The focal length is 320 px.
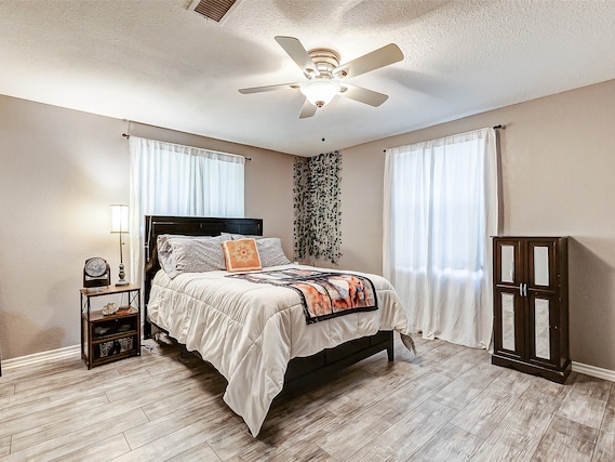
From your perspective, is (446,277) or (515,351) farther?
(446,277)

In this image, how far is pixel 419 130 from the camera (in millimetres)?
4077

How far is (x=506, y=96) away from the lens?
313 centimetres

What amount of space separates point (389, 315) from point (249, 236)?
218 centimetres

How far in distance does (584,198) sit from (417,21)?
2247mm

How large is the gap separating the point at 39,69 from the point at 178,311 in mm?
2225

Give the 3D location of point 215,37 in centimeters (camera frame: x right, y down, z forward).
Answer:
(-60, -126, 207)

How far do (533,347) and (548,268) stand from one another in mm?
706

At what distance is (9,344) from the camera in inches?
114

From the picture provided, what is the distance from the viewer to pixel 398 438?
1.98 m

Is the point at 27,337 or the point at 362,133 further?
the point at 362,133

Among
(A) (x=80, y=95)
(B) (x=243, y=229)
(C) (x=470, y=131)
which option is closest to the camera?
(A) (x=80, y=95)

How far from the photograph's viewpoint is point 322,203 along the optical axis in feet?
17.4

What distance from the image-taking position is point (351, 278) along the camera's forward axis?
110 inches

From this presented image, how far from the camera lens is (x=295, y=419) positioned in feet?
7.07

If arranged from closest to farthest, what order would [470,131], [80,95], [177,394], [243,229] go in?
[177,394] → [80,95] → [470,131] → [243,229]

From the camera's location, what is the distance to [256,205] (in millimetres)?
4830

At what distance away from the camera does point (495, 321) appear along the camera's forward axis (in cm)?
314

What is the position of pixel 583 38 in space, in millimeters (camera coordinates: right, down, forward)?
(1806, -1264, 2182)

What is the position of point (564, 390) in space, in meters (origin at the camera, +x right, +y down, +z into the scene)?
(2.03, 1.26, 2.62)

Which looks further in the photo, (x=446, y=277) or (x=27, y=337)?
(x=446, y=277)

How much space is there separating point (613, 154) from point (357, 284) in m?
2.43

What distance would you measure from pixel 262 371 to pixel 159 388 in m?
1.13
